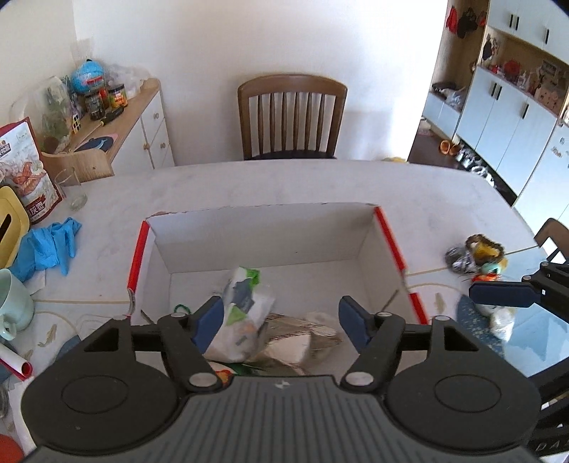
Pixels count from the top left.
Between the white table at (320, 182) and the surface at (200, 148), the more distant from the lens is the surface at (200, 148).
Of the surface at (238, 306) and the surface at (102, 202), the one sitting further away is the surface at (102, 202).
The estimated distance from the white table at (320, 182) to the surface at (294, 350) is 13.5 in.
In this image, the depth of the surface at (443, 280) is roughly 14.4 in.
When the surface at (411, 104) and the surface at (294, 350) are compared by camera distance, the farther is the surface at (411, 104).
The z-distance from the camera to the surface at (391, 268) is 10.8 in.
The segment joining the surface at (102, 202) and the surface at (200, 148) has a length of 31.4 in.
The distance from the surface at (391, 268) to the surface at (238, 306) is 6.6 in.
